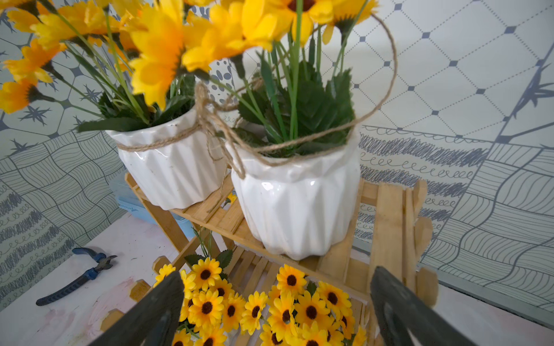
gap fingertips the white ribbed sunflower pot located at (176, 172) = 126 millimeters
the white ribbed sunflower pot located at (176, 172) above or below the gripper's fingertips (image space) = above
